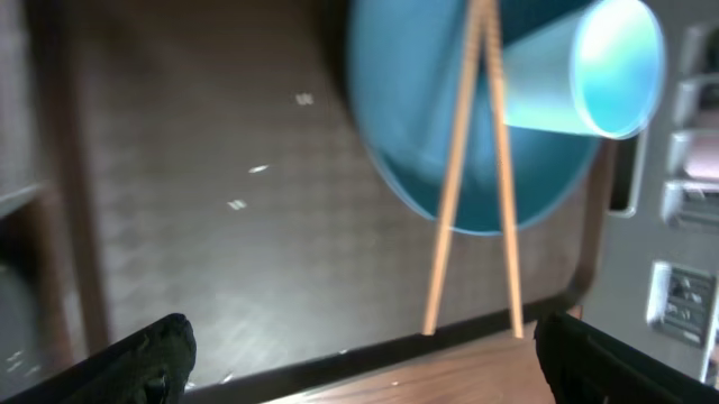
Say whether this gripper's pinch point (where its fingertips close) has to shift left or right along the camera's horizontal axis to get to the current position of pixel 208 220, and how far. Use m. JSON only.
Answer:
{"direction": "left", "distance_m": 0.087}

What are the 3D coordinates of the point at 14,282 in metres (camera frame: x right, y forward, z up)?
(-0.170, 0.176, -0.039)

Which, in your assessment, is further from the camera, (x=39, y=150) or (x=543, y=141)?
(x=543, y=141)

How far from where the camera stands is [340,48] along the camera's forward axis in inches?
8.80

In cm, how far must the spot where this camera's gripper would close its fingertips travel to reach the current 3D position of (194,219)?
14.7

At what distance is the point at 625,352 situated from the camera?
68 millimetres

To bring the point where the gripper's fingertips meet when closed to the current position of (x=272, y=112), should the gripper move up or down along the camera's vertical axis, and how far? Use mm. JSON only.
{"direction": "up", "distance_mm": 86}

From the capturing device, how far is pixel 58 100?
16.8cm

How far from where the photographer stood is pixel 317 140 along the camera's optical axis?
227 millimetres

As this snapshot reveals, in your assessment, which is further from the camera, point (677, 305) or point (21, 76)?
point (677, 305)

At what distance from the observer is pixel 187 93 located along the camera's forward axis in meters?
0.19

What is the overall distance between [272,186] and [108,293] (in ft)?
0.34

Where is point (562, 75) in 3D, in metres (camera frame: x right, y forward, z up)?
(0.110, 0.199, 0.070)

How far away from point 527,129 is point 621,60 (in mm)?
73

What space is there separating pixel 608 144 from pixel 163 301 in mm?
376

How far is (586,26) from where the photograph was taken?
0.19m

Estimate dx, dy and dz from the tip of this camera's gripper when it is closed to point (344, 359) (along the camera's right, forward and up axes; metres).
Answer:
(-0.012, 0.165, -0.079)

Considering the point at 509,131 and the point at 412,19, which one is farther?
the point at 509,131

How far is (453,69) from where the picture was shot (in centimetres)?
25.9

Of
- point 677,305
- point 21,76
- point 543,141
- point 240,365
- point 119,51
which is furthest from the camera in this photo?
point 677,305

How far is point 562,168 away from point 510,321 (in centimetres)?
14.2

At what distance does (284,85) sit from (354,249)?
11.5 cm

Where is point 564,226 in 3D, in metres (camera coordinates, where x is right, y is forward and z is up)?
(0.189, 0.339, -0.022)

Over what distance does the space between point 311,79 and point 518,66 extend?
0.427ft

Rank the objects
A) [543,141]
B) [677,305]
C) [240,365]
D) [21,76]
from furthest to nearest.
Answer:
1. [677,305]
2. [543,141]
3. [240,365]
4. [21,76]

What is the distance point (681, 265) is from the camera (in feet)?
0.98

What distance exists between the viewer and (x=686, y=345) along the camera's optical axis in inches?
11.79
